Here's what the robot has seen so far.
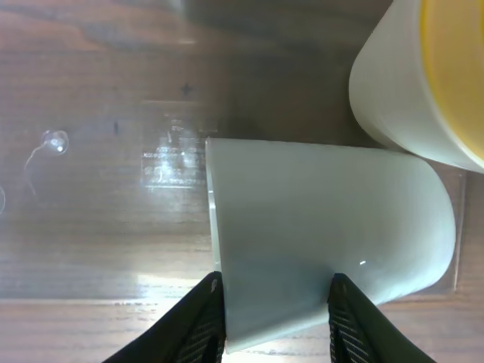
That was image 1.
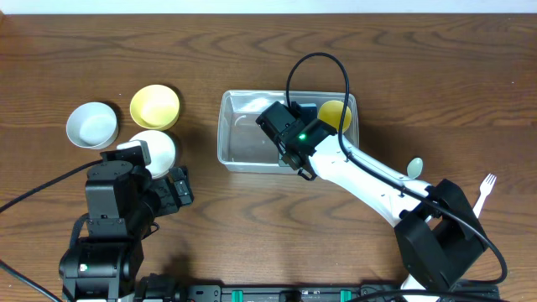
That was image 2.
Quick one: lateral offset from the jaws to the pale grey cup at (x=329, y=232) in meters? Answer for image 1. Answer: right 0.017
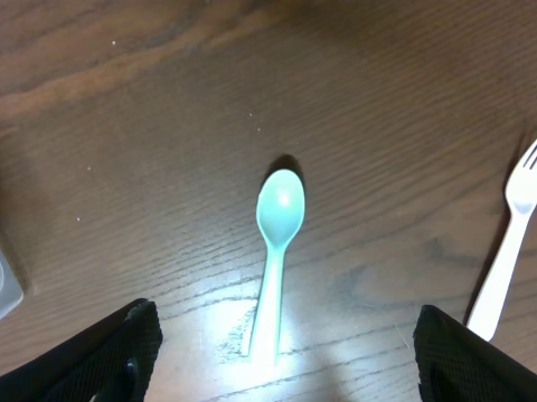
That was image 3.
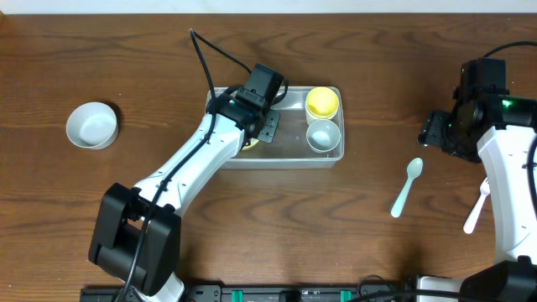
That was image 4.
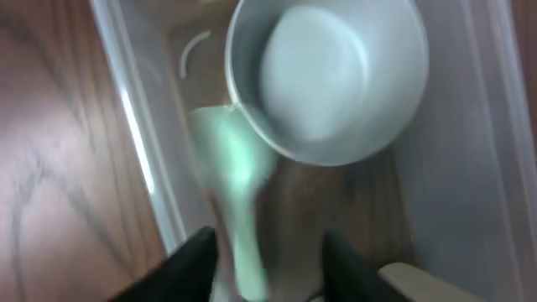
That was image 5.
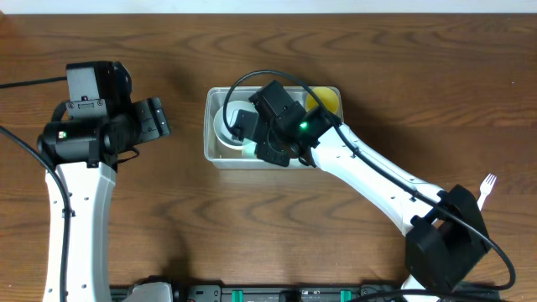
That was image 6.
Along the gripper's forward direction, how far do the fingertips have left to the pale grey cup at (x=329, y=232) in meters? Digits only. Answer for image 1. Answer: 0.015
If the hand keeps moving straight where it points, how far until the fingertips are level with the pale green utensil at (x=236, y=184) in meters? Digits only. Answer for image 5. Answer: 0.111
